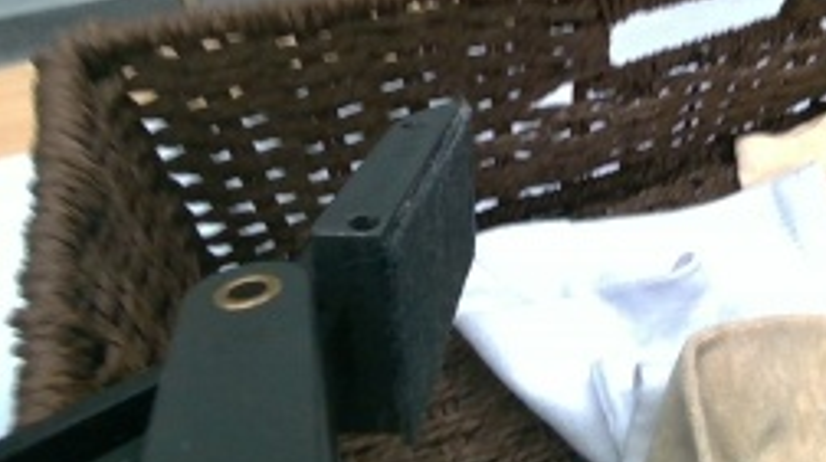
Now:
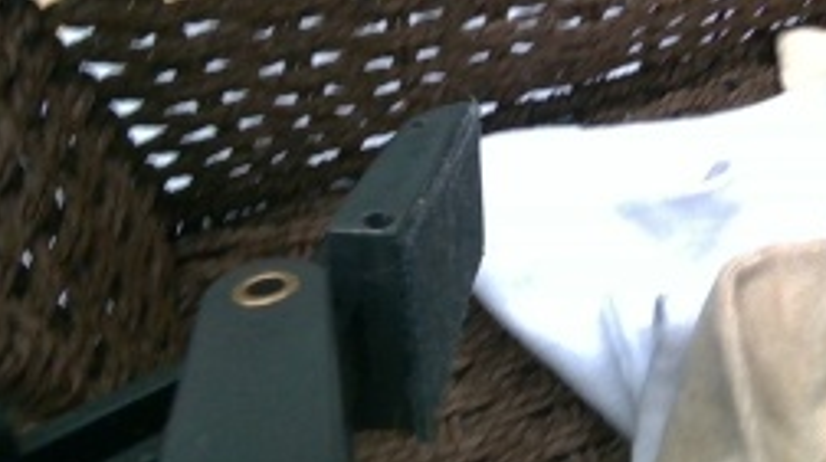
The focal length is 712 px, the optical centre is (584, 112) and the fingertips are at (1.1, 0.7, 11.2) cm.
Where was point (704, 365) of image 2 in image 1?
[672, 417]
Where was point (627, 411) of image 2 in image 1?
[613, 460]
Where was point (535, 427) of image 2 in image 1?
out of view
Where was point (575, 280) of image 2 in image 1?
[567, 348]
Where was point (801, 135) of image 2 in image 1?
[756, 228]
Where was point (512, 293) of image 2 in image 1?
[515, 360]
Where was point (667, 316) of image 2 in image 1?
[644, 380]
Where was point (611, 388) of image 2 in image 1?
[599, 441]
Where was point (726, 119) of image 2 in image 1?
[692, 213]
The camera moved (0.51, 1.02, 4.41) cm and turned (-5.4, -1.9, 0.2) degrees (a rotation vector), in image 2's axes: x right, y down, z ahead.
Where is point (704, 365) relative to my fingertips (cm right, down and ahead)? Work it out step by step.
Match in image 1: (672, 417)
Lens distortion: small
Corrected for the turn = (672, 417) rotated by (5.4, 1.9, -0.2) degrees = (694, 341)
Parallax in y = 341 - 365 = -24 px
Pixels from centre = 341 - 112 = 229 px
Depth = (focal length * move down - pixels from centre * move ahead) / parallax = (712 * 1.02 - 229 * 4.41) / (-24) = (726.24 - 1009.89) / (-24) = -283.65 / (-24) = 11.8 cm
Right of the camera = (x - centre x) * depth / focal length = (704 - 584) * 11.8 / 712 = 2.0 cm
Down from the camera = (y - centre y) * depth / focal length = (365 - 112) * 11.8 / 712 = 4.2 cm
From the fingertips = (right, down, depth) - fingertips = (2.0, 4.2, 11.8) - (1.1, 0.7, 11.2) = (0.9, 3.5, 0.6) cm
Would the fingertips close on that exact spot? no
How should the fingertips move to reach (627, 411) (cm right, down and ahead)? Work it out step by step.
Match in image 1: (613, 460)
Lens distortion: small
Corrected for the turn = (613, 460) rotated by (5.4, 1.9, -0.2) degrees = (636, 381)
Parallax in y = 381 - 411 = -30 px
Pixels from centre = 381 - 112 = 269 px
Depth = (focal length * move down - pixels from centre * move ahead) / parallax = (712 * 1.02 - 269 * 4.41) / (-30) = (726.24 - 1186.29) / (-30) = -460.05 / (-30) = 15.3 cm
Right of the camera = (x - centre x) * depth / focal length = (627 - 584) * 15.3 / 712 = 0.9 cm
Down from the camera = (y - centre y) * depth / focal length = (411 - 112) * 15.3 / 712 = 6.4 cm
From the fingertips = (right, down, depth) - fingertips = (0.9, 6.4, 15.3) - (1.1, 0.7, 11.2) = (-0.2, 5.7, 4.1) cm
Would the fingertips close on that exact spot? no
